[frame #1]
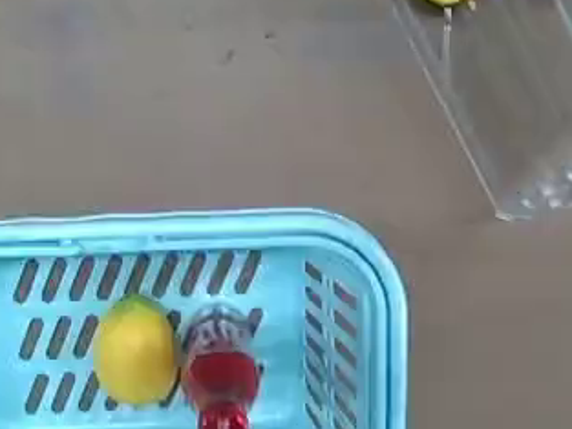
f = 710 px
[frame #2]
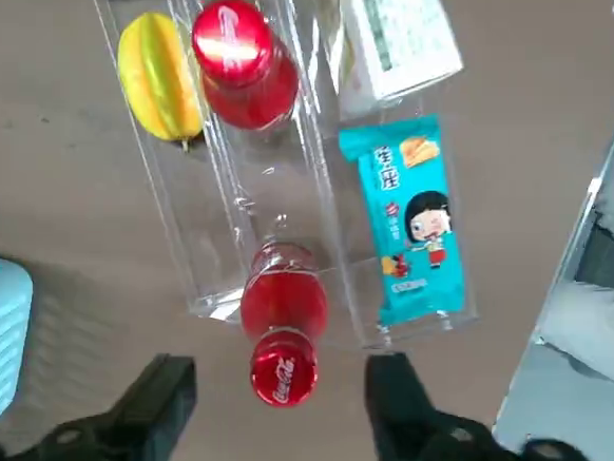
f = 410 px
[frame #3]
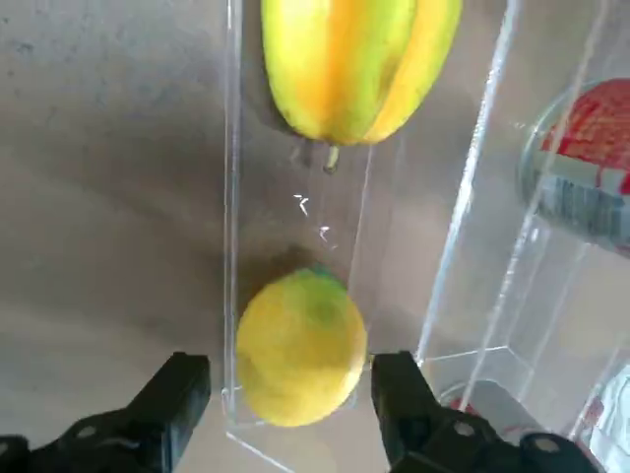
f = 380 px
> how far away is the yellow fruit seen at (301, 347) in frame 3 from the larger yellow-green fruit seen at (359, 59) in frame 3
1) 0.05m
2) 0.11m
2
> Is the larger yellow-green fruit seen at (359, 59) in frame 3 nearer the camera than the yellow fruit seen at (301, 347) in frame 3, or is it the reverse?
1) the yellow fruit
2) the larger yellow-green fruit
2
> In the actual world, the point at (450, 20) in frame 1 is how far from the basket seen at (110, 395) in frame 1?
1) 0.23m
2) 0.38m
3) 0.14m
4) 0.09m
2
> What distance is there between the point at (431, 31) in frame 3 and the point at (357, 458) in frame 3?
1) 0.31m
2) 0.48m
1
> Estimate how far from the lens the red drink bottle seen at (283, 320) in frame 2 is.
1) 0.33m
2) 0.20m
2
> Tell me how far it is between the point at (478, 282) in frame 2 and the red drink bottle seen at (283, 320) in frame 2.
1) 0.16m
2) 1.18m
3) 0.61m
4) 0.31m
4
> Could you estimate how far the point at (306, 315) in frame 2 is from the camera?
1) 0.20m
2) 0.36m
1
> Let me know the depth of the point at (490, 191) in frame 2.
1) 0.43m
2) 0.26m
1
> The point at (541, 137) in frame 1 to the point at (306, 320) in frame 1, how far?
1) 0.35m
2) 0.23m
2
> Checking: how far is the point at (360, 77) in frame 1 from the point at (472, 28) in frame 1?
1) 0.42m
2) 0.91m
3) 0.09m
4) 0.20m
3
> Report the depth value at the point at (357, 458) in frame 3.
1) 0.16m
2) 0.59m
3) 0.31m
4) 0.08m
3
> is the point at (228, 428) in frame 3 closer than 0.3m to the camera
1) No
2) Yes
2
